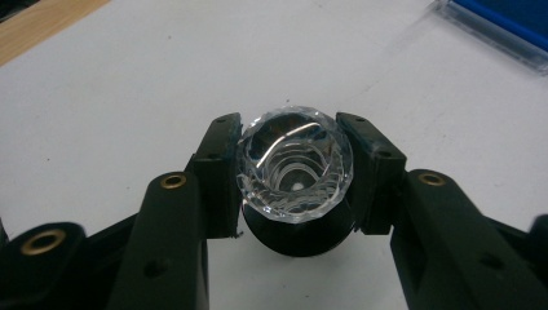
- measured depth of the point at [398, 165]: 3.1 inches
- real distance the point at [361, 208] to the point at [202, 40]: 7.9 inches
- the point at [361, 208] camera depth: 3.5 inches
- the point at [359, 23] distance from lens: 8.6 inches
